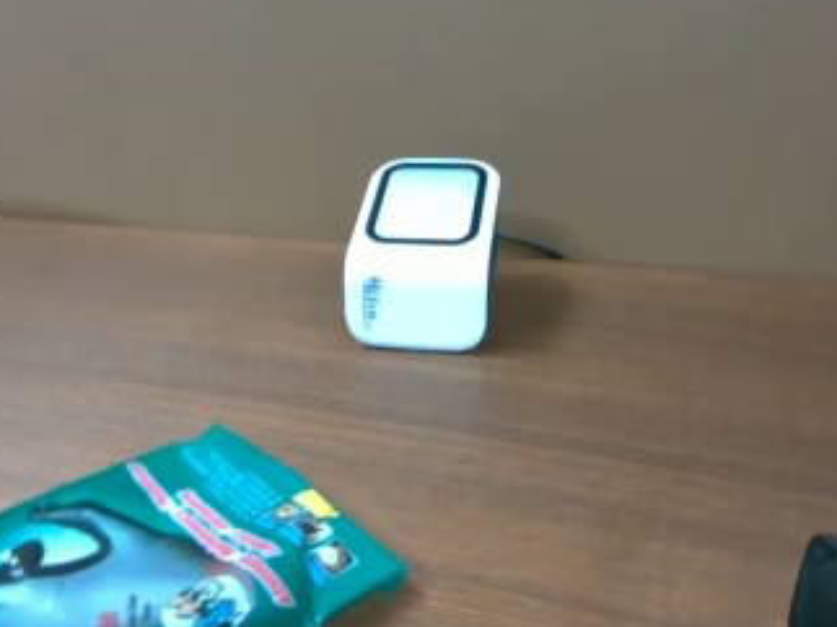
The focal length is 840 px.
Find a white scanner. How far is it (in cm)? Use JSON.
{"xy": [423, 239], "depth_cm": 52.5}
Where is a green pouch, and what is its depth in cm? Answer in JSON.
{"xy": [180, 563], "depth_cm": 33.1}
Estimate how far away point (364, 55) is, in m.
0.630
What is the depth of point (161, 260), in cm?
68.9
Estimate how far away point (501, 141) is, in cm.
62.3
